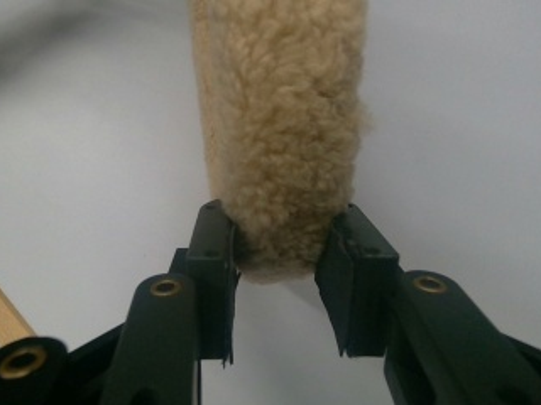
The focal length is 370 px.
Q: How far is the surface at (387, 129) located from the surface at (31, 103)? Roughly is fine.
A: 25 cm
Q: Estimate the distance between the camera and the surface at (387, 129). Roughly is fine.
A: 20 cm
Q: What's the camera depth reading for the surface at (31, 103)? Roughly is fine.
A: 26 cm
